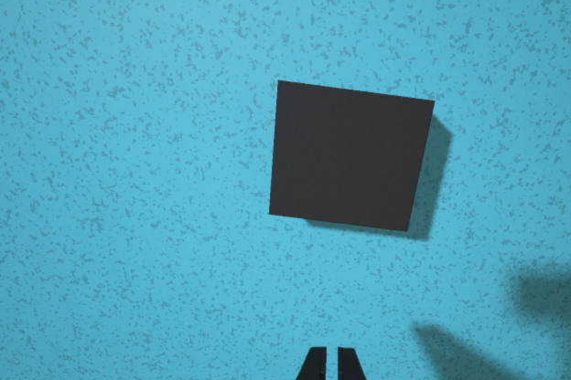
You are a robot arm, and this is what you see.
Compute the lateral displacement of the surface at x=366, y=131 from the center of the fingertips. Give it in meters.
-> right: 0.018 meters
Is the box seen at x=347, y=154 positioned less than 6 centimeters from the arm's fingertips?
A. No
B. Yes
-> A
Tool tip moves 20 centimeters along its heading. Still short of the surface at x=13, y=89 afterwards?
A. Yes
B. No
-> B
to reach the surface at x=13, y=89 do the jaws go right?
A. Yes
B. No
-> B
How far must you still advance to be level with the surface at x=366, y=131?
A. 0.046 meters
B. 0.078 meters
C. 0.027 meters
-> B
